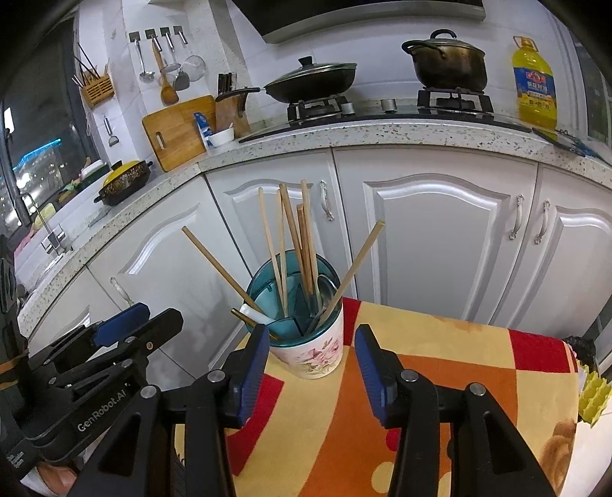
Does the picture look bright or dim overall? Bright overall.
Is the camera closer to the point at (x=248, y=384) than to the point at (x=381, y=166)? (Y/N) Y
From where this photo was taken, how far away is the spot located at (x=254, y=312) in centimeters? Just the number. 27.3
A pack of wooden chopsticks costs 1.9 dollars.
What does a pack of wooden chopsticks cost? 1.9 dollars
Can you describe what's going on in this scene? This is a kitchen with pale cabinets, a speckled countertop and cookware on a gas hob. In front, a floral container full of chopsticks and other utensils sits on a colourful patterned cloth, with black gripper jaws on either side of it.
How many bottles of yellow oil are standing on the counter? There is one bottle of yellow oil.
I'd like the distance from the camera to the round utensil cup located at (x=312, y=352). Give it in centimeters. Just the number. 25.1
